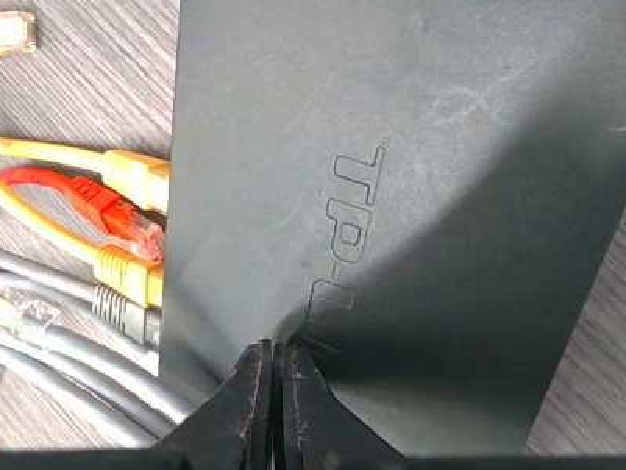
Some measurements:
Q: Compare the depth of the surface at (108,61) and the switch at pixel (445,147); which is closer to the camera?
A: The switch at pixel (445,147).
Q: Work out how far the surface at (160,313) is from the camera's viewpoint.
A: Approx. 180 mm.
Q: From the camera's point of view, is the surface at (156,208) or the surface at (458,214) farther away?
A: The surface at (156,208).
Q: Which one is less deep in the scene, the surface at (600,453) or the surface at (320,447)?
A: The surface at (320,447).
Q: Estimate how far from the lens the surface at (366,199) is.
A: Approx. 127 mm.
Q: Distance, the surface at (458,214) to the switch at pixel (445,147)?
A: Approx. 13 mm.
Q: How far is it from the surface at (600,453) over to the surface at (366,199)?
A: Approx. 86 mm.
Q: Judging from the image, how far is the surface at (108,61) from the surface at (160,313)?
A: Approx. 78 mm.
